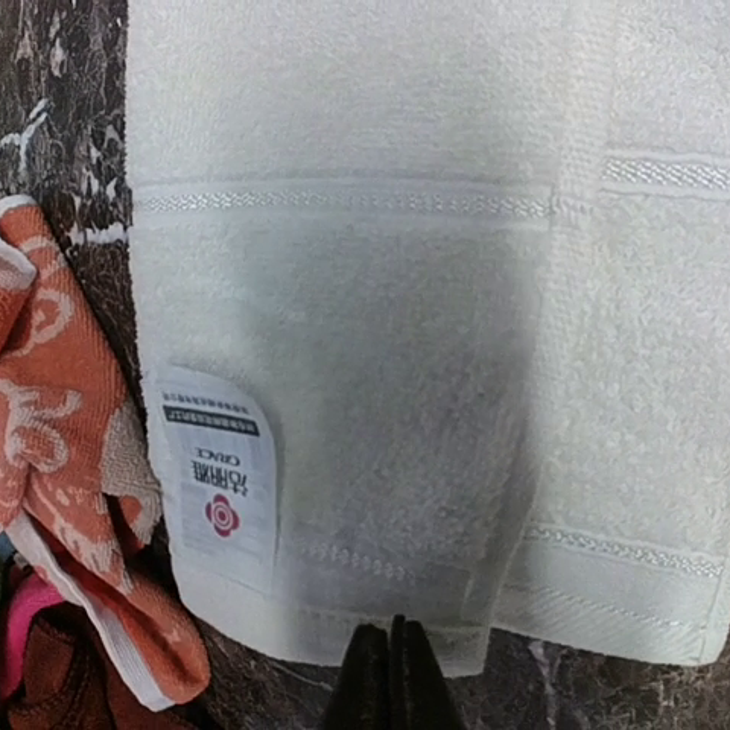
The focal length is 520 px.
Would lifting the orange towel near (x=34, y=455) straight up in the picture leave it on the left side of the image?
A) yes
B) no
A
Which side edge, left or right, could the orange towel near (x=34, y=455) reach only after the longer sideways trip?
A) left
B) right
B
